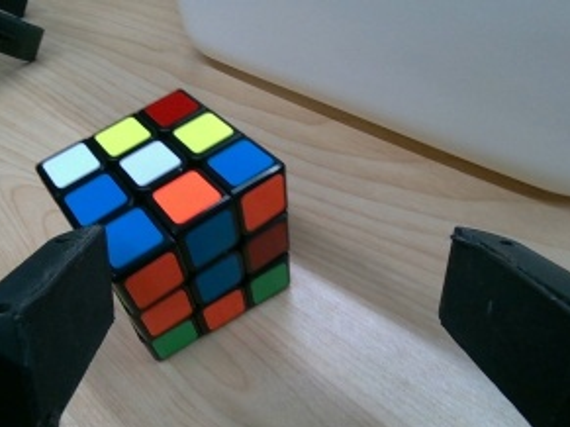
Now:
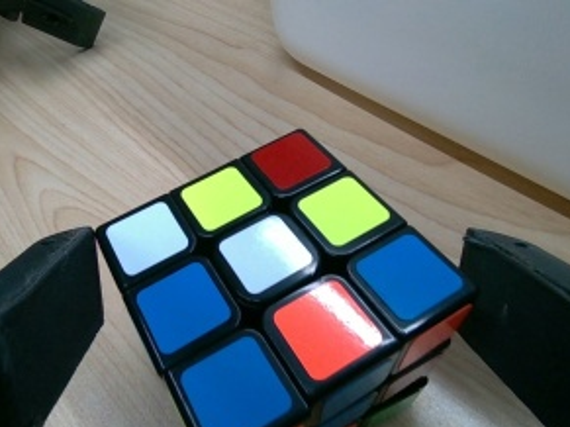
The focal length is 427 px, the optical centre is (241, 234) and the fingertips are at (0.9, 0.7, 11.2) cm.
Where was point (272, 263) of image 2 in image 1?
[155, 167]
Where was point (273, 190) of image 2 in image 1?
[158, 127]
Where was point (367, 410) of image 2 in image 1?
[242, 277]
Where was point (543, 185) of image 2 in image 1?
[402, 133]
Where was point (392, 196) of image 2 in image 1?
[281, 149]
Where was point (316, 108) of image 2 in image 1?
[223, 92]
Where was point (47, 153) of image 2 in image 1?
[2, 147]
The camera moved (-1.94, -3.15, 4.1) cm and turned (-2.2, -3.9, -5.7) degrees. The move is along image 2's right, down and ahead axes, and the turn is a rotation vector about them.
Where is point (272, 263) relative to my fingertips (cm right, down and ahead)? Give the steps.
Match in image 1: (155, 167)
Lens distortion: small
Corrected for the turn = (155, 167) rotated by (2.2, 3.9, 5.7) degrees = (192, 144)
Shift in y = 144 - 263 = -119 px
Pixels from centre = 144 - 234 = -90 px
Depth = (focal length · move down - pixels from centre · move ahead) / shift = (427 · (-3.15) - (-90) · 4.1) / (-119) = (-1345.05 - (-369)) / (-119) = -976.05 / (-119) = 8.2 cm
Right of the camera = (x - centre x) · depth / focal length = (272 - 241) · 8.2 / 427 = 0.6 cm
Down from the camera = (y - centre y) · depth / focal length = (263 - 234) · 8.2 / 427 = 0.6 cm
Offset = (right, down, depth) - fingertips = (0.6, 0.6, 8.2) - (0.9, 0.7, 11.2) = (-0.3, -0.1, -3.0) cm
Would the fingertips close on that exact spot? maybe
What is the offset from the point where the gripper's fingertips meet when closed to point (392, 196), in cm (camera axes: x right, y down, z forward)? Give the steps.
Match in image 1: (281, 149)
Lens distortion: small
Corrected for the turn = (281, 149) rotated by (2.2, 3.9, 5.7) degrees = (320, 137)
Shift in x = 320 - 392 = -72 px
Pixels from centre = 320 - 241 = 79 px
Depth = (focal length · move right - pixels from centre · move ahead) / shift = (427 · (-1.94) - 79 · 4.1) / (-72) = (-828.38 - 323.9) / (-72) = -1152.28 / (-72) = 16.0 cm
Right of the camera = (x - centre x) · depth / focal length = (392 - 241) · 16.0 / 427 = 5.7 cm
Down from the camera = (y - centre y) · depth / focal length = (196 - 234) · 16.0 / 427 = -1.4 cm
Offset = (right, down, depth) - fingertips = (5.7, -1.4, 16.0) - (0.9, 0.7, 11.2) = (4.8, -2.1, 4.8) cm
Would the fingertips close on that exact spot? no
